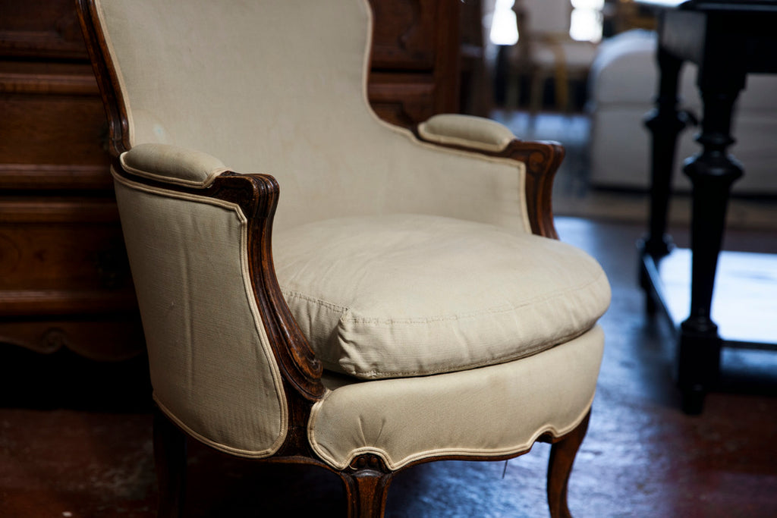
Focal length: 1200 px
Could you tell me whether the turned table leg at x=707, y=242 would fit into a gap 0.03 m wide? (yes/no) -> No
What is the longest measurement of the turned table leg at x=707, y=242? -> Around 0.71 m
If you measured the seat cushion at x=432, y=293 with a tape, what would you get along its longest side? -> Around 0.50 m
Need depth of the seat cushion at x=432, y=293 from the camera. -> Around 1.79 m
